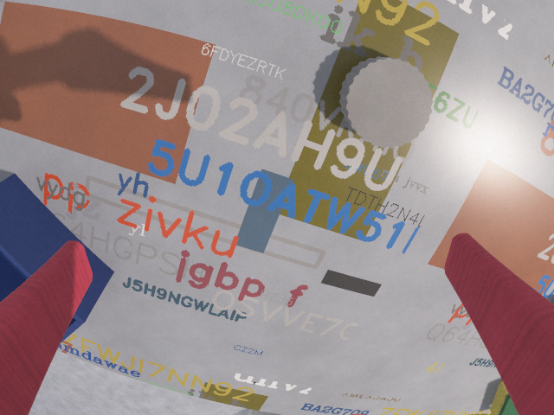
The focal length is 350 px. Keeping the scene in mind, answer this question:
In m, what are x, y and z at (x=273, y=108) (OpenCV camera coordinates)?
(-0.002, -0.054, 0.187)

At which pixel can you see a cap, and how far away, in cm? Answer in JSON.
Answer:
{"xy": [386, 101], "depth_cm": 16.7}

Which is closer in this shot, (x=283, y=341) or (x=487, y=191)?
(x=487, y=191)

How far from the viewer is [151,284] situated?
0.238 meters

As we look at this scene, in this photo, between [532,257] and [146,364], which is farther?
[146,364]

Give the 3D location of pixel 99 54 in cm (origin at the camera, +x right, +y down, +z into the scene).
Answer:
(-10.1, -8.8, 16.9)

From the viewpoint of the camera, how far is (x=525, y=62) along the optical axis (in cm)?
17.1

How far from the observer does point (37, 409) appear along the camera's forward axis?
1695 millimetres

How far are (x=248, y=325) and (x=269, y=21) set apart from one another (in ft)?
0.687

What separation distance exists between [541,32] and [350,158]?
16.0 cm

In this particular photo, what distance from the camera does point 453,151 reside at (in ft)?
0.650

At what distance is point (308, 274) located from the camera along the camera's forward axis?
0.235 metres

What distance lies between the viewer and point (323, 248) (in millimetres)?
227

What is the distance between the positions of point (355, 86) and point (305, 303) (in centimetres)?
15.5

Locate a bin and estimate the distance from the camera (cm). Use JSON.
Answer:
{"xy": [19, 241], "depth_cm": 17.4}

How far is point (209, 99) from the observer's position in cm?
18.4

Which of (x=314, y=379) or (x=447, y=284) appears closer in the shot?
(x=447, y=284)

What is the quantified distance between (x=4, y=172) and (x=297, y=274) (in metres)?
0.224

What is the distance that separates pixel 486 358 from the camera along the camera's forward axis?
291 millimetres
